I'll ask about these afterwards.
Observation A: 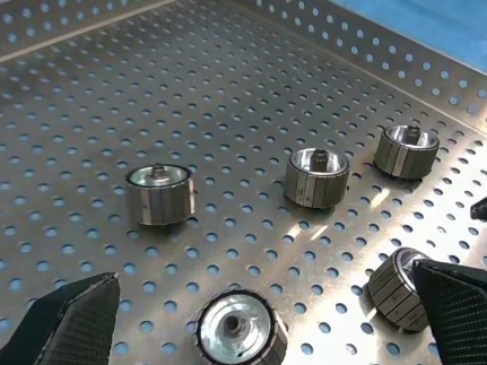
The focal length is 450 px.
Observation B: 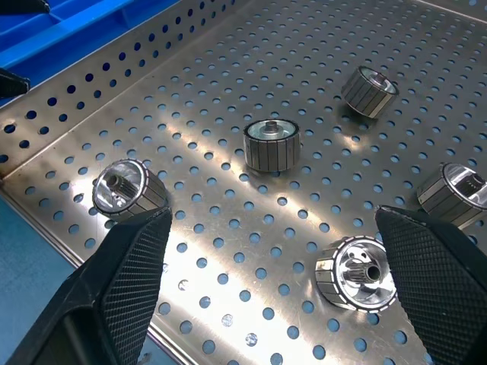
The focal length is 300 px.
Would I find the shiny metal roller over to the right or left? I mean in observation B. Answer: right
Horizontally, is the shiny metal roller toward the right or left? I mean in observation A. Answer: left
